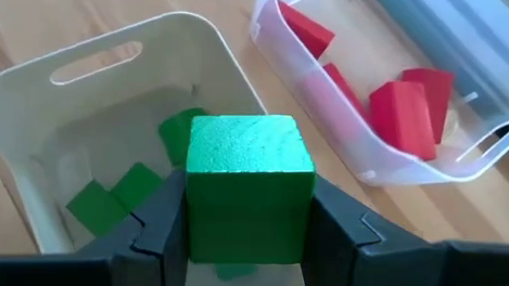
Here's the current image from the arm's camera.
Horizontally in the camera view, the space between the stray wood block seen at column 401, row 122 and the green cube seen at column 252, row 170 lies on which side of the green cube seen at column 252, row 170, left or right? Return JSON.
=> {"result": "right"}
With two side-by-side cameras at this spot, which would have the smaller pixel offset between views: the green cube seen at column 252, row 170 or the stray wood block seen at column 401, row 122? Return JSON.
=> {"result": "the stray wood block"}
Which of the stray wood block seen at column 401, row 122 or the green cube seen at column 252, row 170 leaves more empty space between itself and the bottom of the image? Return JSON.
=> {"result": "the stray wood block"}
In standard pixel coordinates, does the stray wood block seen at column 401, row 122 have a smaller x-coordinate than the green cube seen at column 252, row 170? Return JSON.
=> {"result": "no"}
